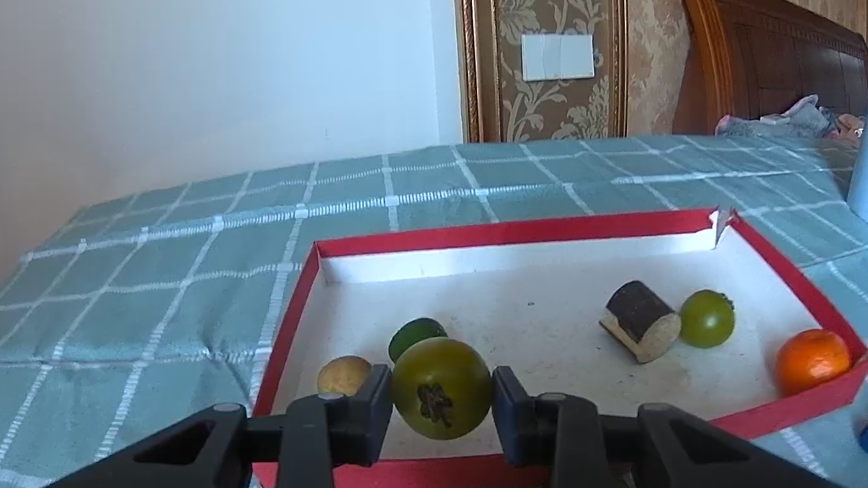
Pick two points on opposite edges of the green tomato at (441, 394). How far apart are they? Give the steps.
Actual size ≈ 3.1 cm
Edges: (441, 337), (441, 439)
Size in pixels = 439 − 337 = 102 px
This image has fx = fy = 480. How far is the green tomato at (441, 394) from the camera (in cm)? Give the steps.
Depth = focal length × actual size / size in pixels = 480 × 3.1 / 102 = 14.6 cm
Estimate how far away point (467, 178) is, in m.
0.517
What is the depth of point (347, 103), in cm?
81.3
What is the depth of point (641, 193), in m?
0.456
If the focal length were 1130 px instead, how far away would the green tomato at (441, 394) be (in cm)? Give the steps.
Depth = focal length × actual size / size in pixels = 1130 × 3.1 / 102 = 34.3 cm
